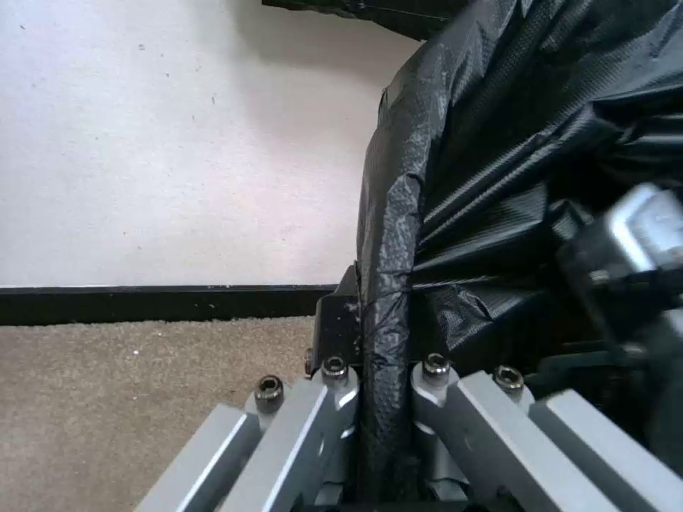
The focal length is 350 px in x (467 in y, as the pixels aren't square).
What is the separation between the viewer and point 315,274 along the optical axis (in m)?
0.618

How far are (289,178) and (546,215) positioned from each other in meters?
0.435

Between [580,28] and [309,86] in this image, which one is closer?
[580,28]

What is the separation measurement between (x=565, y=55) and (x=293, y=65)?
38.8 cm

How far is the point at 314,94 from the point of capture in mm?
461

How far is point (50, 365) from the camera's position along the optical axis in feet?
1.620

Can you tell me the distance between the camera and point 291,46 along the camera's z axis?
1.395 ft

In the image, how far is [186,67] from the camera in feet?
1.346

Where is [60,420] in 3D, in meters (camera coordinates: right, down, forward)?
(-0.372, 0.160, 0.455)

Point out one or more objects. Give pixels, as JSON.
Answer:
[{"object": "black film", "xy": [499, 142]}]

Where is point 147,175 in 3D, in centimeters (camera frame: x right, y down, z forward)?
(-26.0, -8.5, 46.2)

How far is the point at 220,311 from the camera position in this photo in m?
0.596

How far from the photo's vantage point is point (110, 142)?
431mm

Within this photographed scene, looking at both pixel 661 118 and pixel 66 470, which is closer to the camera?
pixel 661 118

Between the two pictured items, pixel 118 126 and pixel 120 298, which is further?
pixel 120 298

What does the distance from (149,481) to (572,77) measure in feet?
1.703

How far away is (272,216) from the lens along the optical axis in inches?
21.18

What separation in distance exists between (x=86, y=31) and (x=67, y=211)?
7.39 inches
